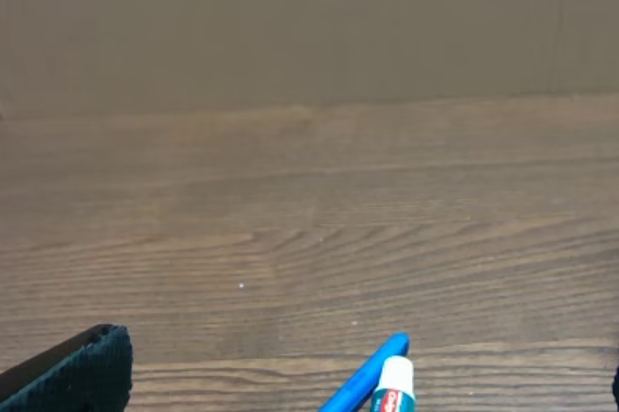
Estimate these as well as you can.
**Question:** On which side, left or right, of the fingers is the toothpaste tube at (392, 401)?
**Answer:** right

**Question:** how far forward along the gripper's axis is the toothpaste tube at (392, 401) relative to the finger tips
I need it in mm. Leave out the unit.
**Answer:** 100

